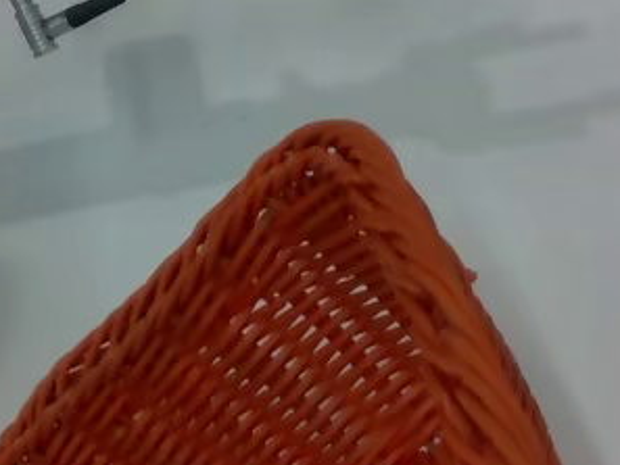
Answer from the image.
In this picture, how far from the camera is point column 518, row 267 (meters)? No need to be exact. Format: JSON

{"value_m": 0.57}

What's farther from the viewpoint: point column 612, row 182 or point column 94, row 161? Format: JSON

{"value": "point column 94, row 161"}

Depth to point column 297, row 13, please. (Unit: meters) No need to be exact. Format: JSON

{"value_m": 0.76}

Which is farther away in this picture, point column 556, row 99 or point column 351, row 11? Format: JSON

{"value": "point column 351, row 11"}

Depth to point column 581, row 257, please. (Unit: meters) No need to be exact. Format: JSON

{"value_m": 0.56}

